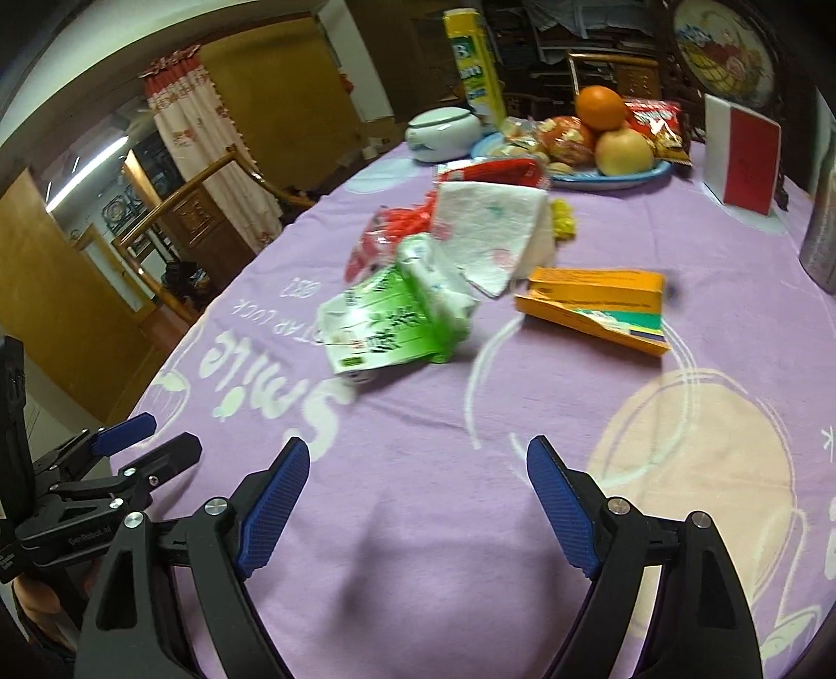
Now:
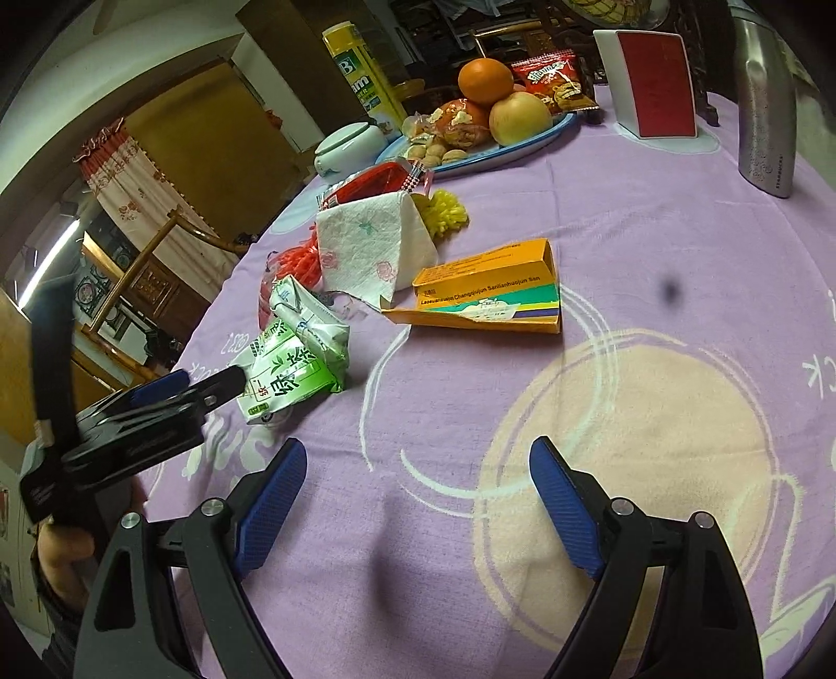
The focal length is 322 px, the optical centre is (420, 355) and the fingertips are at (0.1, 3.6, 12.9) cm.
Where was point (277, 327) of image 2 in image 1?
[376, 282]
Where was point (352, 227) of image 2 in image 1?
[480, 207]
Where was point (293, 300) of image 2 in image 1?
[428, 259]
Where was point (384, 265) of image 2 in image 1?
[503, 252]
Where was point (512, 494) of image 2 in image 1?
[614, 487]
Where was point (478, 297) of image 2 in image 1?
[591, 307]
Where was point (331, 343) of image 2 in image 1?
[460, 313]
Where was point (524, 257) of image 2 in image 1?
[644, 285]
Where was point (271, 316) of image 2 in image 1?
[365, 271]
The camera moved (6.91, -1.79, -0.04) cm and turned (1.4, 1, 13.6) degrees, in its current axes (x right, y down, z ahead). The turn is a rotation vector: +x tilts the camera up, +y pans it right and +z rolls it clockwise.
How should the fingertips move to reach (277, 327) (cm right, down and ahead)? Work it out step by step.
Same point in image 1: (376, 282)
Lens distortion: too large to triangulate
Depth by eye ≈ 24.2 cm
Right of the camera ≈ -11.6 cm
Down from the camera ≈ -2.2 cm
From the fingertips = (right, down, depth) − fingertips = (-11.6, -2.2, 24.2) − (0.1, 3.6, 12.9) = (-11.7, -5.8, 11.3) cm
Between the fingers? no
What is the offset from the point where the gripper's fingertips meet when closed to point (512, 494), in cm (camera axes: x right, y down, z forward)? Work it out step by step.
Same point in image 1: (614, 487)
Lens distortion: too large to triangulate
Depth by eye ≈ 13.4 cm
Right of the camera ≈ 4.2 cm
Down from the camera ≈ 6.4 cm
From the fingertips = (right, down, depth) − fingertips = (4.2, 6.4, 13.4) − (0.1, 3.6, 12.9) = (4.1, 2.8, 0.5) cm
Between the fingers? no
